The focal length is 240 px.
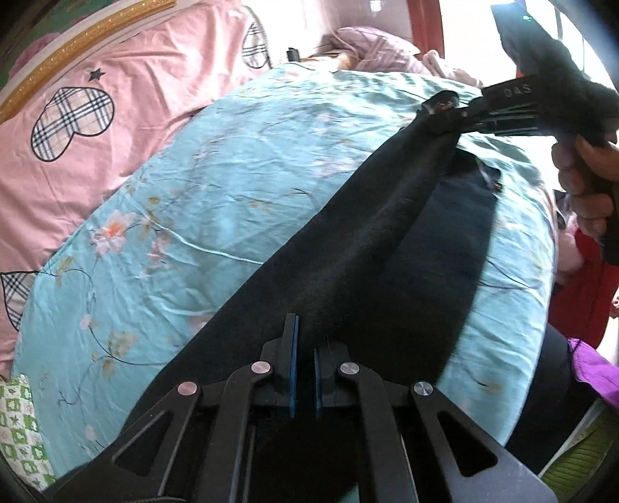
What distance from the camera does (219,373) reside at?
124mm

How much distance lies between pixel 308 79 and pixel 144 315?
626 millimetres

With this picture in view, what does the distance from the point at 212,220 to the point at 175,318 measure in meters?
0.126

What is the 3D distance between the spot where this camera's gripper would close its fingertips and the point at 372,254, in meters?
0.056

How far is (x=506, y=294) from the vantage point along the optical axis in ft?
0.459

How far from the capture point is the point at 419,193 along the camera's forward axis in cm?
15.0

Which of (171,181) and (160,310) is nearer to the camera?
(160,310)

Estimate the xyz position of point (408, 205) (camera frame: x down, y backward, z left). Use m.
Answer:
(-0.036, -0.147, -0.071)

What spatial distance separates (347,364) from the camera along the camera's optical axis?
76 millimetres

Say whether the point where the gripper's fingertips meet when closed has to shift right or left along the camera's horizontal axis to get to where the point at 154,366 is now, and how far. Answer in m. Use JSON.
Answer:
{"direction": "left", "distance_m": 0.161}

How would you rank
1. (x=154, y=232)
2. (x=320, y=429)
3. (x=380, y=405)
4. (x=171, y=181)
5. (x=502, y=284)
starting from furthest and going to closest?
(x=171, y=181), (x=154, y=232), (x=502, y=284), (x=320, y=429), (x=380, y=405)

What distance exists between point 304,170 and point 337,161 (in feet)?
0.141

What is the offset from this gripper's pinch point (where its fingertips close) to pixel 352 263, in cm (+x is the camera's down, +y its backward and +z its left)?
(-3.2, -0.5, -2.8)

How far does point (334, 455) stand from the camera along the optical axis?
11.3 cm

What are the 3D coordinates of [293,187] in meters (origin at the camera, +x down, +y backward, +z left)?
(-0.083, -0.269, 0.012)

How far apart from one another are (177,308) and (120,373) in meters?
0.121

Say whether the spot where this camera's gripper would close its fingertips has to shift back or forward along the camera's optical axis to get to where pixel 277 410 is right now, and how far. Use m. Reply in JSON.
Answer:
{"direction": "back", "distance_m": 0.069}

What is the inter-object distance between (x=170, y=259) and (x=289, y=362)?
0.256m

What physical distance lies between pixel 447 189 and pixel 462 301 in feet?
0.374

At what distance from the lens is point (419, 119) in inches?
6.96

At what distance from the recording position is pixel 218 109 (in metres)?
0.469

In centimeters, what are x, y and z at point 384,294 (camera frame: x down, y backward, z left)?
(2.6, -16.7, -6.0)

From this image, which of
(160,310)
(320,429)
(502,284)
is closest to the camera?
(320,429)

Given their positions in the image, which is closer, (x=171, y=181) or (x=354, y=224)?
(x=354, y=224)

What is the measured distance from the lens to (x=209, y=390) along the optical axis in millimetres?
67

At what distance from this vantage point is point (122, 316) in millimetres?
242

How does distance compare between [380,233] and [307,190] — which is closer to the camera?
[380,233]
